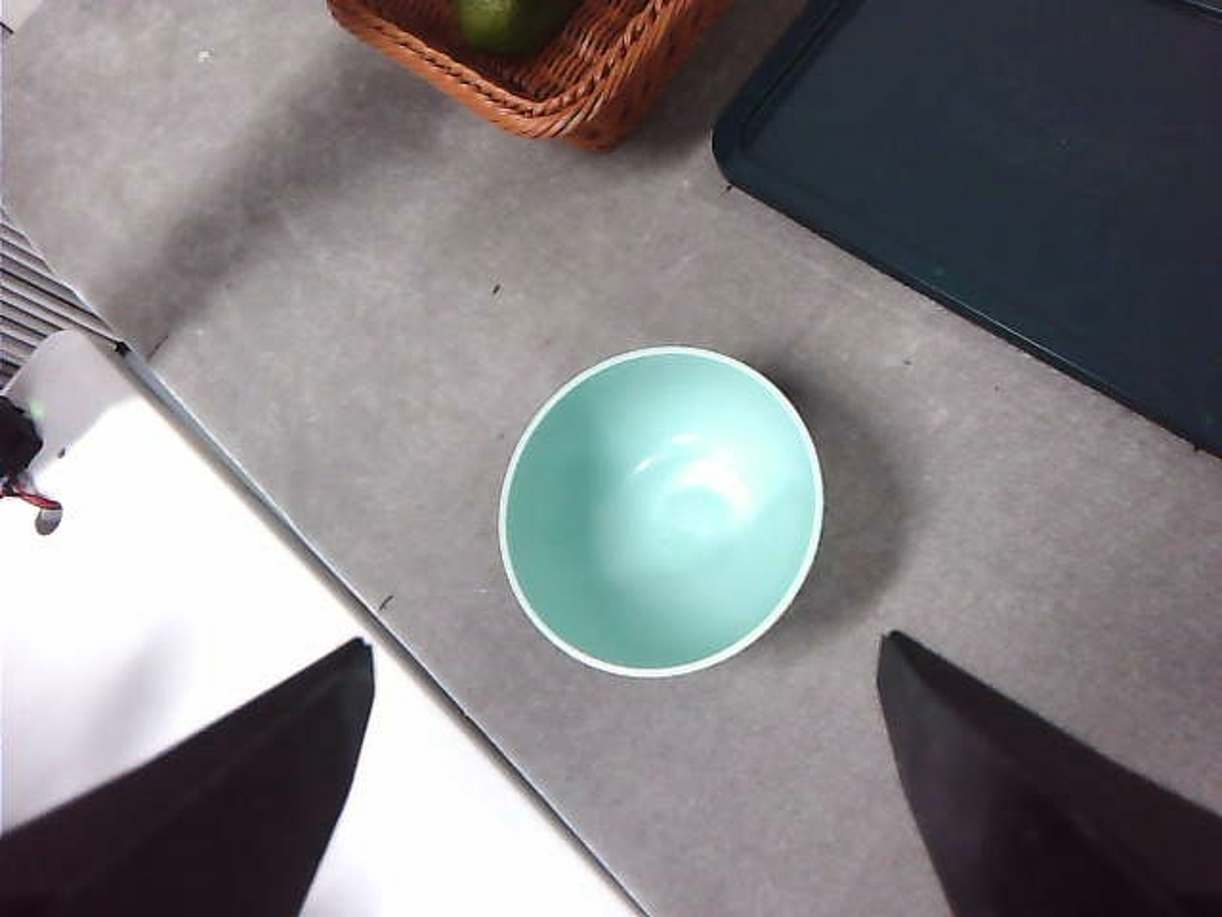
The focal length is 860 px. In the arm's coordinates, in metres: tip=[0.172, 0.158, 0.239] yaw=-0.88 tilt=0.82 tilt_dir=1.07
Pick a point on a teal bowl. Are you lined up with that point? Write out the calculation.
Teal bowl: at (661, 509)
Spot straight below the gripper: (840, 745)
Gap right in the picture ~ -0.063 m
Gap up in the picture ~ 0.093 m
Picture right, in the arm's axes = (cos(yaw), sin(yaw)) = (cos(-0.88), sin(-0.88)) = (0.637, -0.771)
Picture up, in the arm's axes = (-sin(yaw), cos(yaw)) = (0.771, 0.637)
Move = gap right * picture right + gap up * picture up = -0.063 * (0.637, -0.771) + 0.093 * (0.771, 0.637) = (0.032, 0.108) m
Goal = tip + move = (0.172, 0.158) + (0.032, 0.108) = (0.204, 0.266) m
Distance to move = sqrt(0.032**2 + 0.108**2) = 0.113 m
Lined up (within 0.02 m)? 0.113 >= 0.02, so no
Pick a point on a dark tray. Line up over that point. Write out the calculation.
Dark tray: at (993, 172)
Spot straight below the gripper: (840, 745)
Gap right in the picture ~ 0.081 m
Gap up in the picture ~ 0.221 m
Picture right, in the arm's axes = (cos(yaw), sin(yaw)) = (cos(-0.88), sin(-0.88)) = (0.637, -0.771)
Picture up, in the arm's axes = (-sin(yaw), cos(yaw)) = (0.771, 0.637)
Move = gap right * picture right + gap up * picture up = 0.081 * (0.637, -0.771) + 0.221 * (0.771, 0.637) = (0.222, 0.078) m
Goal = tip + move = (0.172, 0.158) + (0.222, 0.078) = (0.394, 0.236) m
Distance to move = sqrt(0.222**2 + 0.078**2) = 0.235 m
Already lined up (within 0.02 m)? 0.235 >= 0.02, so no
